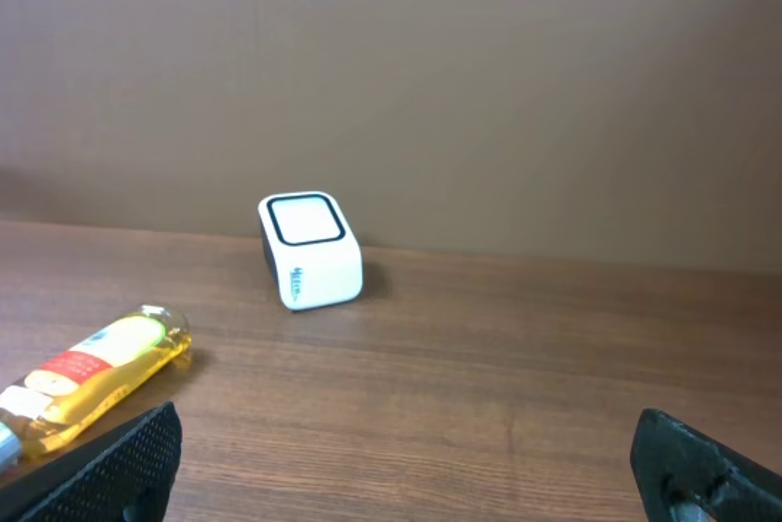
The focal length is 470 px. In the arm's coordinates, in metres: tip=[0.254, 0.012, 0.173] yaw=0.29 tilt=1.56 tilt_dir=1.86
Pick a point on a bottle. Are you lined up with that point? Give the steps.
Bottle: pixel (55, 400)
Going straight down, the gripper lands: below the image
Error right in the image: about -0.220 m
Error up in the image: about 0.159 m
Image right, in the arm's axes = (cos(yaw), sin(yaw)) = (cos(0.29), sin(0.29)) = (0.958, 0.286)
Image up, in the arm's axes = (-sin(yaw), cos(yaw)) = (-0.286, 0.958)
Move = error right * image right + error up * image up = -0.220 * (0.958, 0.286) + 0.159 * (-0.286, 0.958) = (-0.256, 0.089) m
New position = tip + move = (0.254, 0.012) + (-0.256, 0.089) = (-0.002, 0.101) m
Distance to move = sqrt((-0.256)^2 + 0.089^2) = 0.271 m
Lined up (within 0.02 m)? 0.271 >= 0.02, so no
